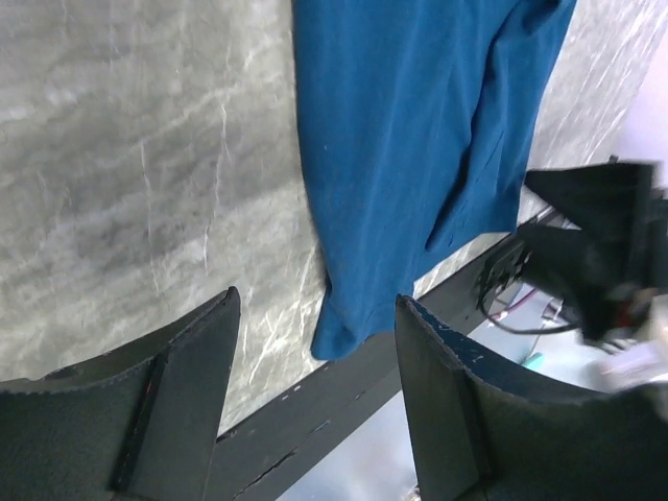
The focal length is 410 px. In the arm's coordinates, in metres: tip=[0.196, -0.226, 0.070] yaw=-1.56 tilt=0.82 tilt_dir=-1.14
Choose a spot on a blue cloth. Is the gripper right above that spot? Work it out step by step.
Blue cloth: at (421, 91)
Going straight down, the gripper lands at: (227, 237)
Gap right in the picture ≈ 0.116 m
Gap up in the picture ≈ 0.051 m
Picture right, in the arm's axes = (cos(yaw), sin(yaw)) = (cos(-1.56), sin(-1.56)) = (0.011, -1.000)
Picture up, in the arm's axes = (-sin(yaw), cos(yaw)) = (1.000, 0.011)
Move = gap right × picture right + gap up × picture up = 0.116 × (0.011, -1.000) + 0.051 × (1.000, 0.011) = (0.052, -0.115) m
Target = tip + move = (0.196, -0.226) + (0.052, -0.115) = (0.248, -0.341) m
Length of the move = √(0.052² + (-0.115)²) = 0.126 m
Lined up (within 0.02 m)? 0.126 ≥ 0.02, so no
